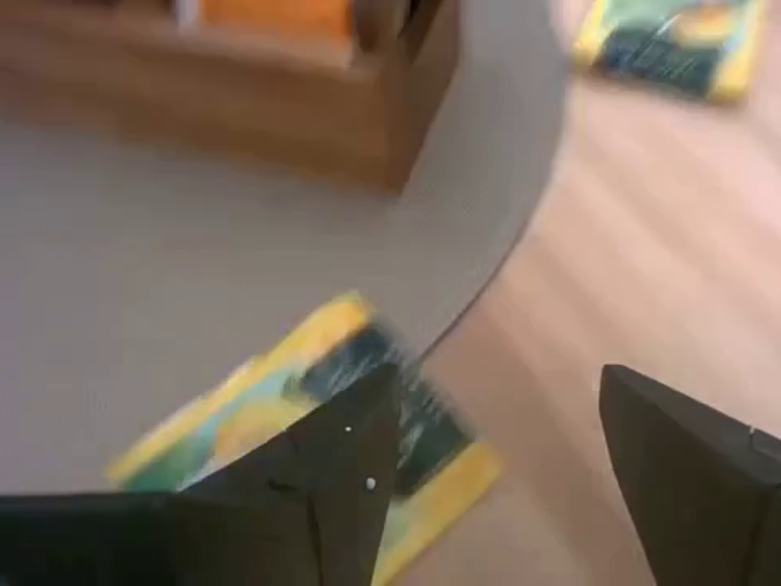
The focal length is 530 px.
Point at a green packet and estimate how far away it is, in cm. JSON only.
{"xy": [677, 43], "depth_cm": 20.6}
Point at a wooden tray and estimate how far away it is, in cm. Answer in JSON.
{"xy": [101, 67], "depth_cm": 16.7}
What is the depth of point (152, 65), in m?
0.16
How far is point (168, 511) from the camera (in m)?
0.03
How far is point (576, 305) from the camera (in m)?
0.16
